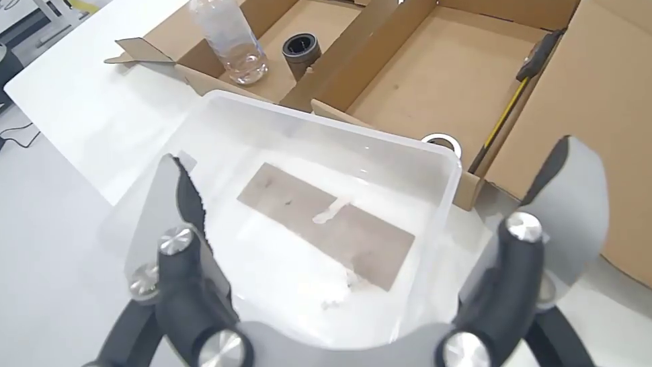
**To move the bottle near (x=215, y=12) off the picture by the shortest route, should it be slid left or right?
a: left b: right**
a

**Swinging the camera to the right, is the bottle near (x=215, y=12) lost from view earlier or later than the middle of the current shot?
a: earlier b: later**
a

